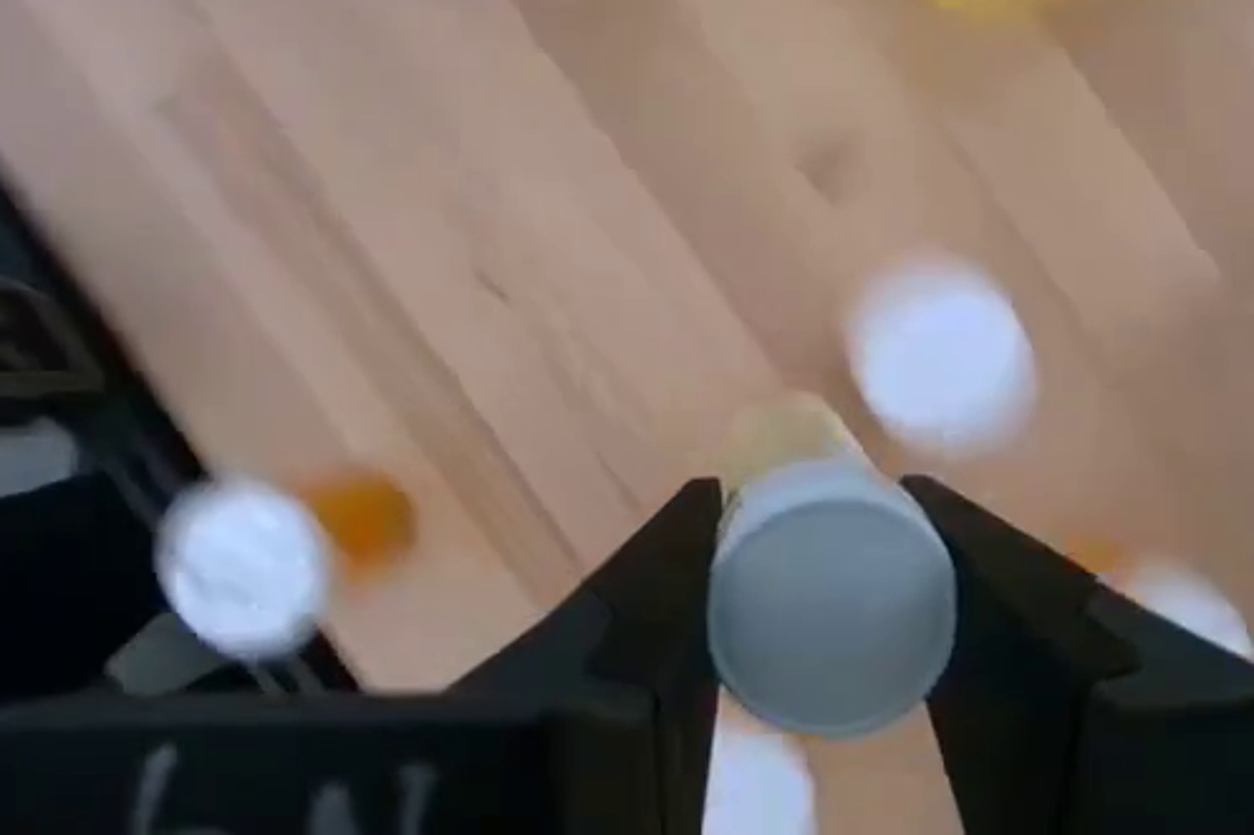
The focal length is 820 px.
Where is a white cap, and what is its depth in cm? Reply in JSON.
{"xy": [246, 568], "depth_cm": 22.0}
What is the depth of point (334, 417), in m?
0.287
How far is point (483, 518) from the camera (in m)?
0.284
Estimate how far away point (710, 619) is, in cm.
7.9
